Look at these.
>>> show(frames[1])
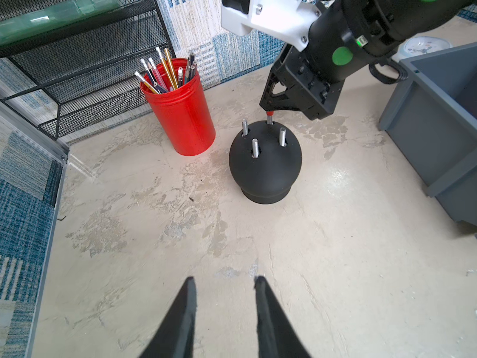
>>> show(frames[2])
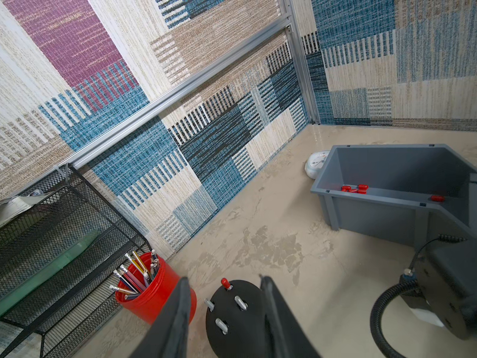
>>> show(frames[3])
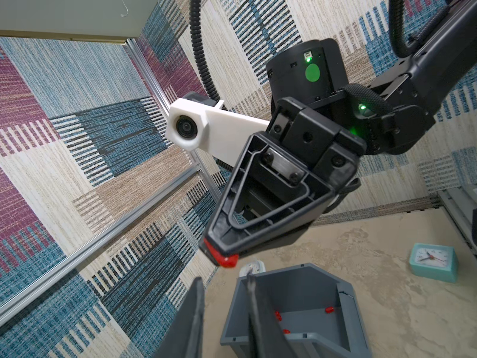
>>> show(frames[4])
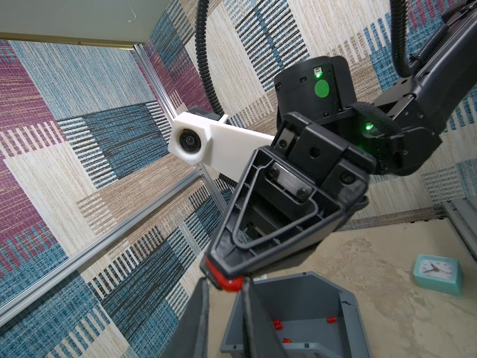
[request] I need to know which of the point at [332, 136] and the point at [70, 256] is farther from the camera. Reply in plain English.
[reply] Farther: the point at [70, 256]
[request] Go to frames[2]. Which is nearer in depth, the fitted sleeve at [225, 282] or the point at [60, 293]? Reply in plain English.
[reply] The fitted sleeve at [225, 282] is closer to the camera.
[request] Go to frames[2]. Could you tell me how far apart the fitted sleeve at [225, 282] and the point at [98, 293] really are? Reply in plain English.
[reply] roughly 0.435 meters
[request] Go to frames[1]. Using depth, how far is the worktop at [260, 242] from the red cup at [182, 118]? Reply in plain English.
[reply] They're about 0.246 meters apart.
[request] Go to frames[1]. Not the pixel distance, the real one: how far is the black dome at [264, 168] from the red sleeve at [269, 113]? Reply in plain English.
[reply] Straight line: 0.073 meters.
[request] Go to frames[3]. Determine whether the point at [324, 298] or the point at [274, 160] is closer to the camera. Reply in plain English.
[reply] The closer one is the point at [274, 160].
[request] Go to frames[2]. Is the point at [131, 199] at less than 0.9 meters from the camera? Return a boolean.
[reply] True
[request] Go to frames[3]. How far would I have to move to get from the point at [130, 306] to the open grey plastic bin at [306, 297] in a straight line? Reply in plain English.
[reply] Somewhere around 0.498 meters.
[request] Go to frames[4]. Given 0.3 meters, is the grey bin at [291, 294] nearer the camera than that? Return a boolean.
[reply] False
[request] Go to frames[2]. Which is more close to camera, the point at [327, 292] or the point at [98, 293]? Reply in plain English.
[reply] The point at [327, 292] sits closer.
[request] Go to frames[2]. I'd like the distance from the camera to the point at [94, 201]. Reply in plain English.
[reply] The depth is 0.480 meters.
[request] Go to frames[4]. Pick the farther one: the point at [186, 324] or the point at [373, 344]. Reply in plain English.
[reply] The more distant is the point at [373, 344].
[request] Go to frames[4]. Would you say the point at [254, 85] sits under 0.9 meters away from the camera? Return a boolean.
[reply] True
